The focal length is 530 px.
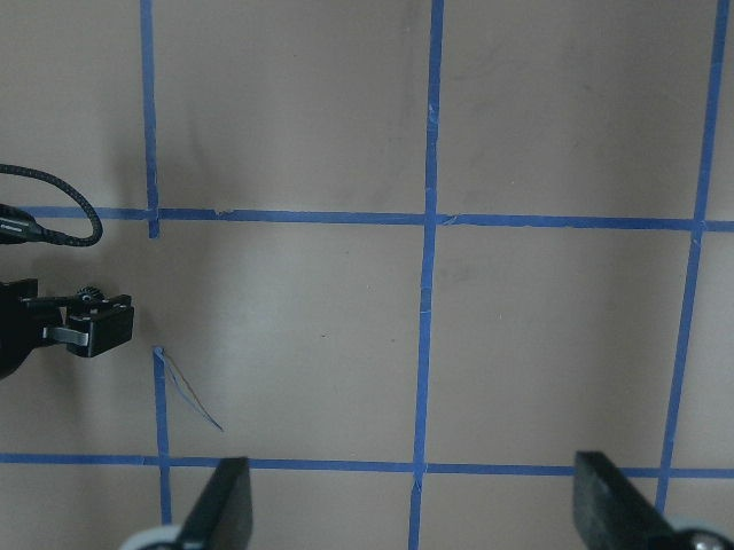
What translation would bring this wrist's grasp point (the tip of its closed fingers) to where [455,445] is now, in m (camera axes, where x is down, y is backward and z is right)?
(0.108, -0.351, 0.068)

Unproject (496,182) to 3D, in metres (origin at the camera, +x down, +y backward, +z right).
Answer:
(-0.078, -0.467, 0.107)

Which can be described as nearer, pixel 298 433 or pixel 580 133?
pixel 580 133

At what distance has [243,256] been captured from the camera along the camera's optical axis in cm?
47.9

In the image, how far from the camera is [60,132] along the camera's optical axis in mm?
461

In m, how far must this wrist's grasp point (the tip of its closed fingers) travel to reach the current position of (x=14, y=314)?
0.309

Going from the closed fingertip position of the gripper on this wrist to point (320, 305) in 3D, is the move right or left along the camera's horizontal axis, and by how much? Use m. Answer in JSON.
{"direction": "left", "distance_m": 0.060}

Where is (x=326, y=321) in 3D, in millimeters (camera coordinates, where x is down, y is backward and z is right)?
(46, -490, -44)

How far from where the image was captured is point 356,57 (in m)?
0.449

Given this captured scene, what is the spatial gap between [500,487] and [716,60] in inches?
16.98

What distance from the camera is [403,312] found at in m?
0.488

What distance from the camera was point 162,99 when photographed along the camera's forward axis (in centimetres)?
45.6

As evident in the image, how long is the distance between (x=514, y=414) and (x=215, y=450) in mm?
290

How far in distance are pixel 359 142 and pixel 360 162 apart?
0.017 m

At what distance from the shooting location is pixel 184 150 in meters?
0.463

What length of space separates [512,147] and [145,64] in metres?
0.323

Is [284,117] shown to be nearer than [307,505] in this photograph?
Yes

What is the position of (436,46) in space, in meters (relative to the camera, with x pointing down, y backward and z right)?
(-0.190, -0.447, 0.053)

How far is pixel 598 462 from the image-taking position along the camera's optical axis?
0.137 meters

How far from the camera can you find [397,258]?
0.479m

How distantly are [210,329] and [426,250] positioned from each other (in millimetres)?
212

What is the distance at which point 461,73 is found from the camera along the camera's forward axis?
1.479 ft

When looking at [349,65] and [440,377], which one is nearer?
[349,65]

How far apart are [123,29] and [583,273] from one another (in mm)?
453

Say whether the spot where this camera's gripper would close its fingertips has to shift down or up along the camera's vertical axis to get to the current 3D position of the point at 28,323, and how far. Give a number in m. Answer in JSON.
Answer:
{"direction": "up", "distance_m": 0.024}
